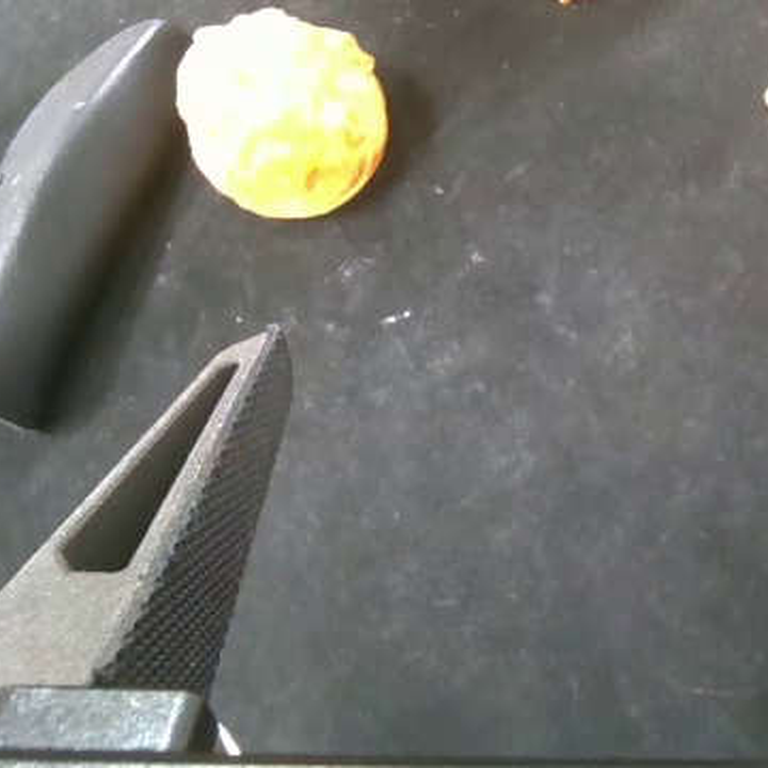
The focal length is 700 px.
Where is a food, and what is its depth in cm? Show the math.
Position in the image: (278, 88)
Edges: (190, 142), (378, 85)
Span in the image = sqrt((378 - 190)^2 + (142 - 85)^2) = 196 px
True span: about 7.2 cm
Distance = focal length * true span / span in the image = 700 * 7.2 / 196 = 25.7 cm
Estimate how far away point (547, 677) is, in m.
0.196
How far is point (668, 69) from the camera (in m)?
0.264
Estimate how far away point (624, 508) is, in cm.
20.8
